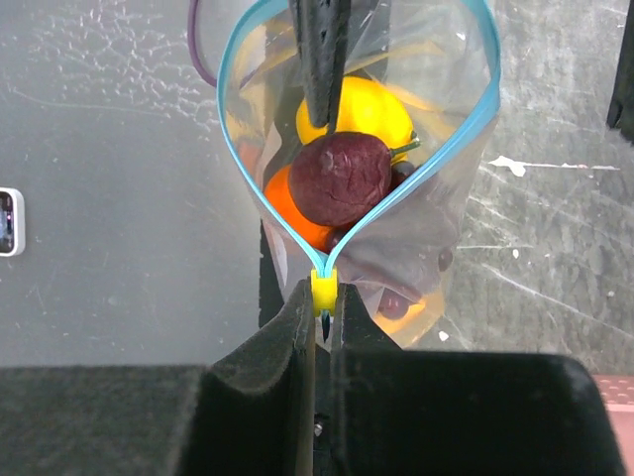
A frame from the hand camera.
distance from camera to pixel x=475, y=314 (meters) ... 0.410
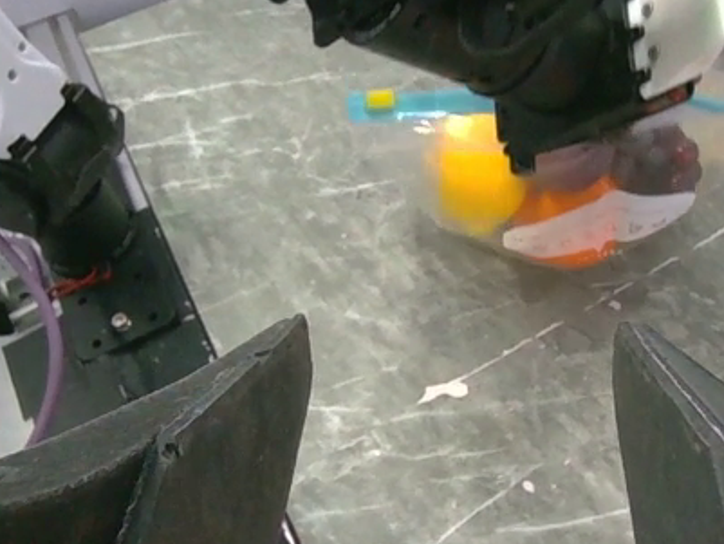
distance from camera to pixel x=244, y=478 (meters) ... 0.115
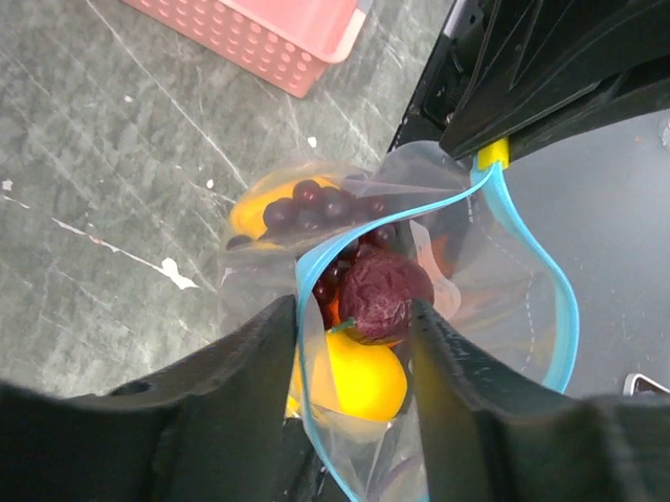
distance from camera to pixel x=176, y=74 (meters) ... 0.408
